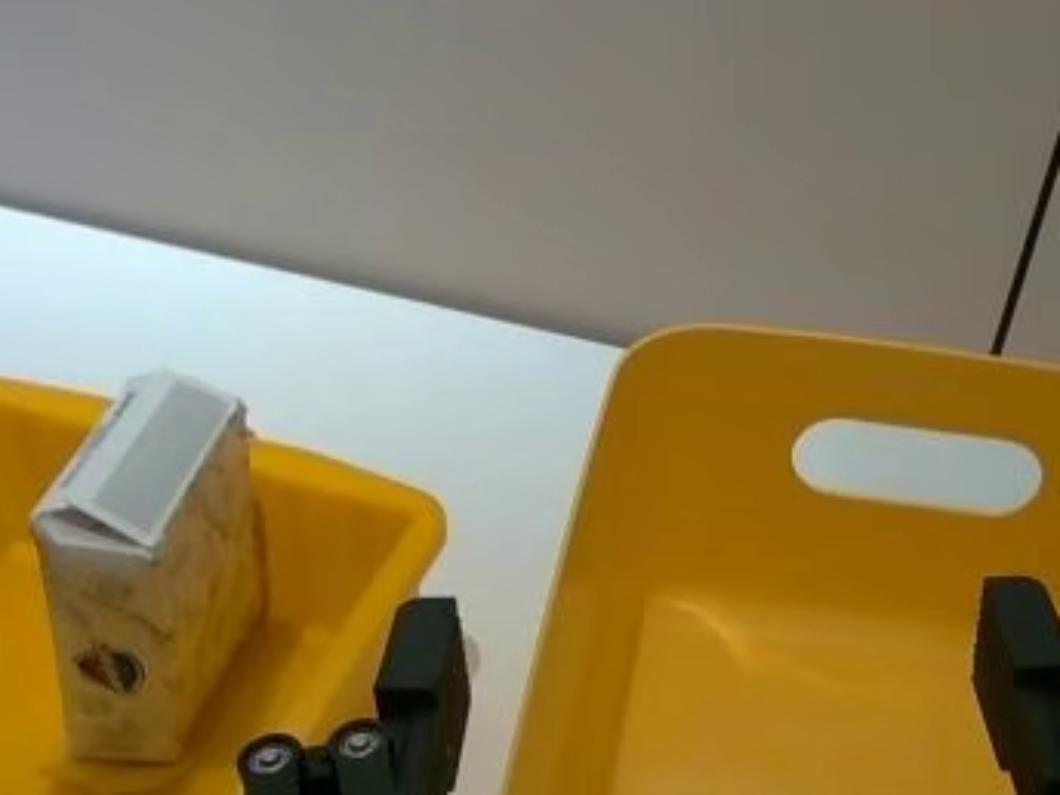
Length of the cream carton seen at (152, 571) (longest side) (inches)? Answer in a sentence. Answer: The span of the cream carton seen at (152, 571) along its longest direction is 5 inches.
What's the camera's distance to the cream carton seen at (152, 571) (inches)? Answer in a sentence. Answer: The cream carton seen at (152, 571) sits 12 inches from the camera.
